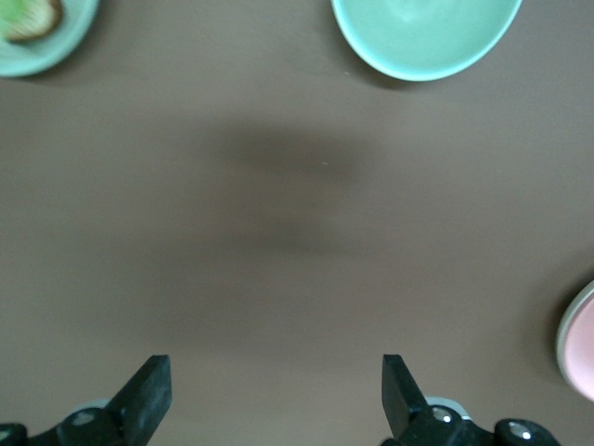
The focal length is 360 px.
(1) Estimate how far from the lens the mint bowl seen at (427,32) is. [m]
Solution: I'd estimate 0.287 m.
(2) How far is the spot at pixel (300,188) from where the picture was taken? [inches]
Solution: That's 14.0 in.
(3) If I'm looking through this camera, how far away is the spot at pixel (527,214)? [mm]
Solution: Around 359 mm.
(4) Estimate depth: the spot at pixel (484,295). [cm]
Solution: About 39.4 cm from the camera.
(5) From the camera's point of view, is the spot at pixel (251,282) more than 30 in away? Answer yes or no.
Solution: no
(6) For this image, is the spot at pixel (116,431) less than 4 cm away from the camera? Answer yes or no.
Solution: no
